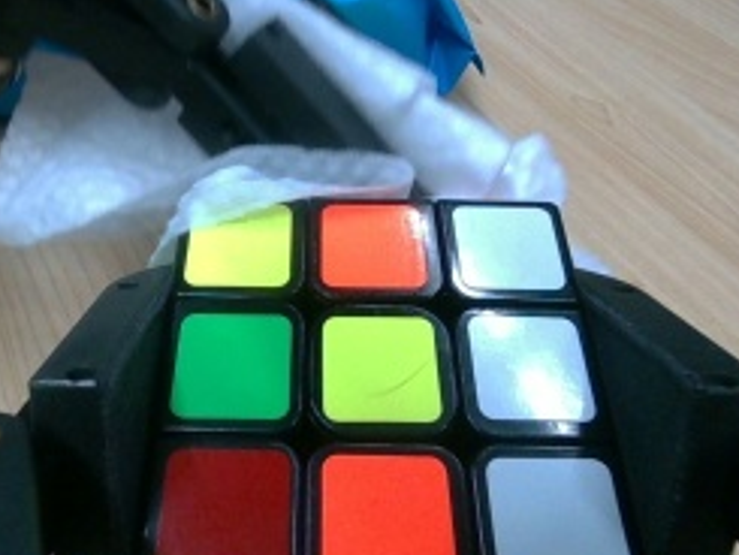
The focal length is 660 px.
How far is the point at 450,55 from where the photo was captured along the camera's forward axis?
246mm

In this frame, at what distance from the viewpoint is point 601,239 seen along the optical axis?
235mm

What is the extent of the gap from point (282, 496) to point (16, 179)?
7.3 centimetres

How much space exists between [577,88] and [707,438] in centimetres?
25.7

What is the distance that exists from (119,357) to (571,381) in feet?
0.16

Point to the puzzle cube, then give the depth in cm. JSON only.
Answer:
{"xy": [387, 390], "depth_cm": 7.3}

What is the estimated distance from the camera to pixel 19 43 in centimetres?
8.6

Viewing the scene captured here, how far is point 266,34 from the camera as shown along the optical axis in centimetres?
9.7

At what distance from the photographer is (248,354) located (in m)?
0.07

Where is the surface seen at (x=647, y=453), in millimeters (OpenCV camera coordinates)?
(28, 18, 70)

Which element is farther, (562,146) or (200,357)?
(562,146)

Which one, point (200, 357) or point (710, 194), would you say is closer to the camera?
point (200, 357)

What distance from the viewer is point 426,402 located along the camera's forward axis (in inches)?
2.86

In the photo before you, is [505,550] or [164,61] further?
[164,61]

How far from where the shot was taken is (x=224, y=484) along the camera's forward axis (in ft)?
0.21

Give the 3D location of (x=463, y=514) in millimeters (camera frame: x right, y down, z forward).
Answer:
(9, 24, 66)

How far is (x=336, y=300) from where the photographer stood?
0.08 m

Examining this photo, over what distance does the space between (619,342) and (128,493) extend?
0.181 ft
